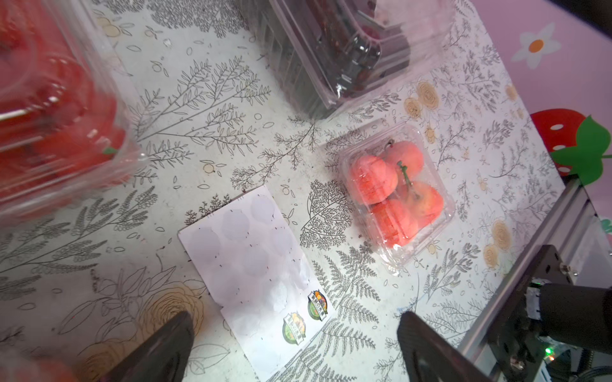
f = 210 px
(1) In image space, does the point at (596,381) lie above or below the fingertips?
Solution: The point at (596,381) appears below the fingertips in the 2D image.
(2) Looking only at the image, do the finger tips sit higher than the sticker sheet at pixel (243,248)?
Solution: No.
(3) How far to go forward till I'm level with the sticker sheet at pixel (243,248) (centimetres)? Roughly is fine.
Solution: Approx. 7 centimetres.
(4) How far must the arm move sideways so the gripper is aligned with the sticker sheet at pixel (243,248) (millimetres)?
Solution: Just about 42 millimetres to the left.
